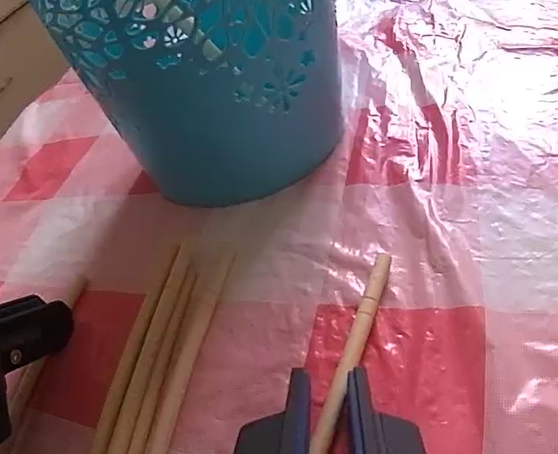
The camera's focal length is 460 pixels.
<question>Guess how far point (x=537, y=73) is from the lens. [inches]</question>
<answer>8.2 inches</answer>
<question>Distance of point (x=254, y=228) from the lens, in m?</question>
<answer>0.182 meters</answer>
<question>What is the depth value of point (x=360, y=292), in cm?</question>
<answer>14.8 centimeters</answer>
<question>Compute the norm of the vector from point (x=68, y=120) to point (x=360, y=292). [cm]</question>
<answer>25.8 centimeters</answer>
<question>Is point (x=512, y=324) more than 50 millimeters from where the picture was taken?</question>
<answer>yes</answer>
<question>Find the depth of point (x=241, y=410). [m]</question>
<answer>0.130 meters</answer>
